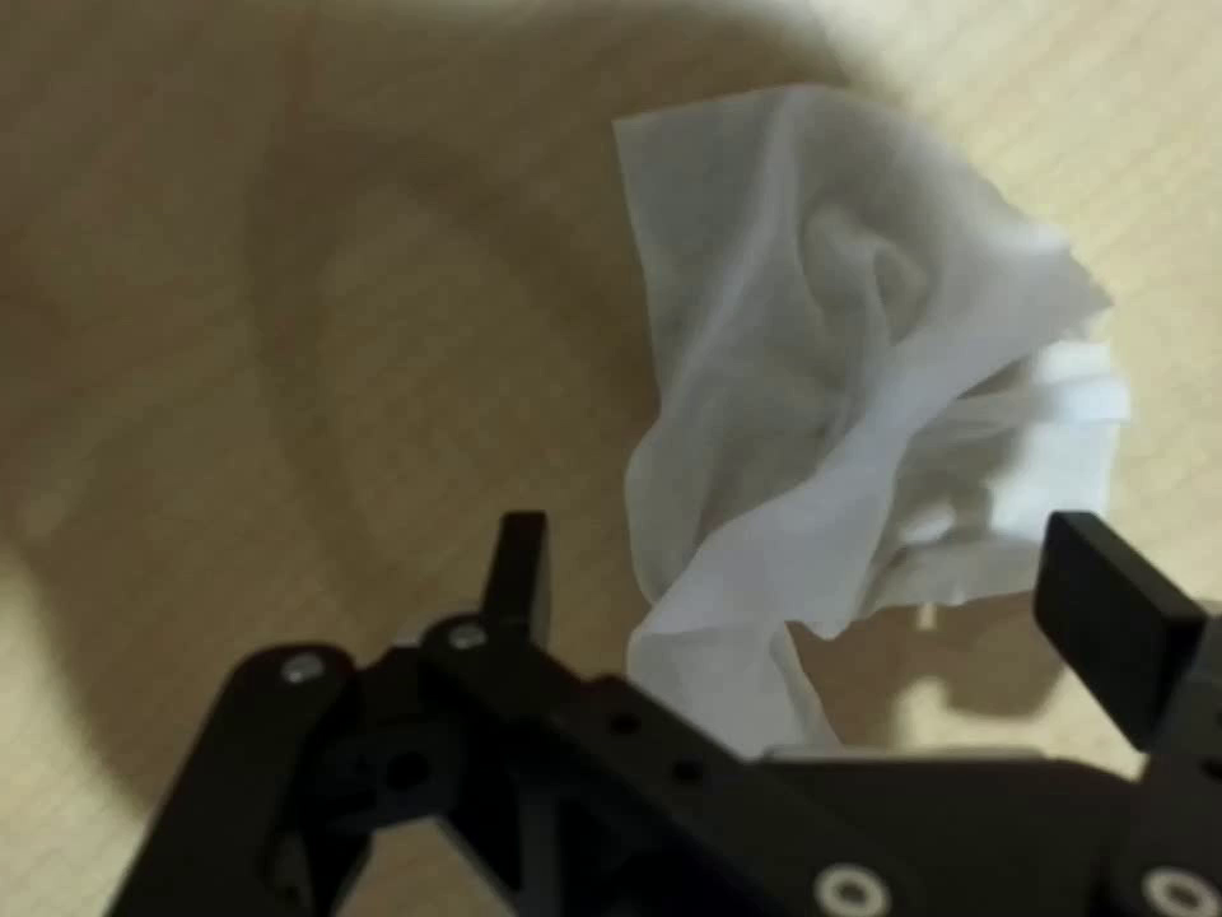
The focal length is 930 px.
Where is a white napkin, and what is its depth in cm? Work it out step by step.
Pixel: (895, 405)
Edge pixels: (656, 423), (1127, 411)
Span in the image = sqrt((1127 - 656)**2 + (423 - 411)**2) = 471 px
True span ~ 9.1 cm
Distance = focal length * true span / span in the image = 930 * 9.1 / 471 = 18.0 cm
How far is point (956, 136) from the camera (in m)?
0.178
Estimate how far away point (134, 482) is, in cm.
20.4
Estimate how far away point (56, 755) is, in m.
0.229
